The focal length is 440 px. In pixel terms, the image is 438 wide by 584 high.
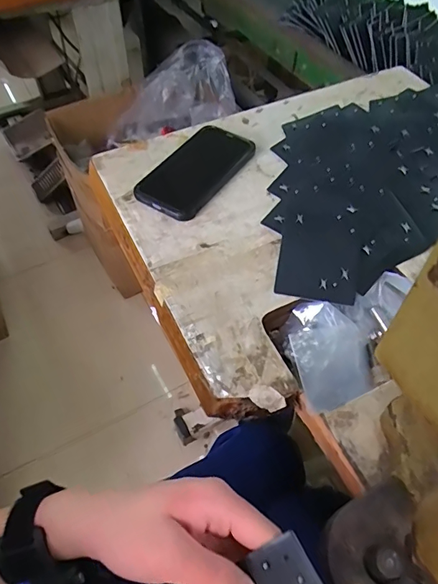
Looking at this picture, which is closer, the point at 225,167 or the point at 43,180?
the point at 225,167

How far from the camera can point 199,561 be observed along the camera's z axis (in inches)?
9.62

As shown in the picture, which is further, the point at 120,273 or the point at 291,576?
the point at 120,273

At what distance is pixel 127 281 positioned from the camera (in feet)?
4.282

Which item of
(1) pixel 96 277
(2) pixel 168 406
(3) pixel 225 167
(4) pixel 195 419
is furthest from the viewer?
(1) pixel 96 277

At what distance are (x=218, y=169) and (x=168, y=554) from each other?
39.7 centimetres

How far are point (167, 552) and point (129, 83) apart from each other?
51.76 inches

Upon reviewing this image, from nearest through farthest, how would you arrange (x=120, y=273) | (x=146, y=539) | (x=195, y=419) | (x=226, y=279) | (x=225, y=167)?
(x=146, y=539), (x=226, y=279), (x=225, y=167), (x=195, y=419), (x=120, y=273)

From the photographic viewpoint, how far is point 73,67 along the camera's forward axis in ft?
5.450

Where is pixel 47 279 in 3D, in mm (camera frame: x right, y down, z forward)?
(-590, -42, 1517)

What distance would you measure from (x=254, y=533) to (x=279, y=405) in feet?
0.382

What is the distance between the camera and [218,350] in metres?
0.385

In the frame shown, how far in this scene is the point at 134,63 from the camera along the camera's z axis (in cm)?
187.5

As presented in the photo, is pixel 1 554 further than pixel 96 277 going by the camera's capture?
No

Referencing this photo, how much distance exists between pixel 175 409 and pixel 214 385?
83.5cm

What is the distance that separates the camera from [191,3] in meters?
1.945

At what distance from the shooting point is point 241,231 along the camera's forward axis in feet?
1.537

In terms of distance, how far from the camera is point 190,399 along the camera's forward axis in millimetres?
1162

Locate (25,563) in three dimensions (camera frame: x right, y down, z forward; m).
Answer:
(-0.120, 0.167, 0.272)

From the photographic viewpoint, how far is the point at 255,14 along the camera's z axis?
0.839 meters

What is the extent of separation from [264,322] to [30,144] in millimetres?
1633

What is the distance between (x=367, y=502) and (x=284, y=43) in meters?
0.867

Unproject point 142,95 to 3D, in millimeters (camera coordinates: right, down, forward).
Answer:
(-191, -488, 1095)
